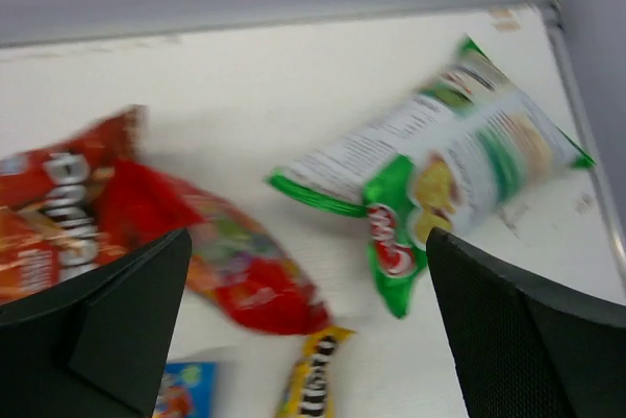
[request] How far apart are the fingertips and the small blue candy packet seen at (189, 382)? Use millimeters.
[reply] 267 mm
[request] Compute the distance between the fingertips and the yellow packet seen at (306, 402). Use millimeters.
[reply] 239 mm
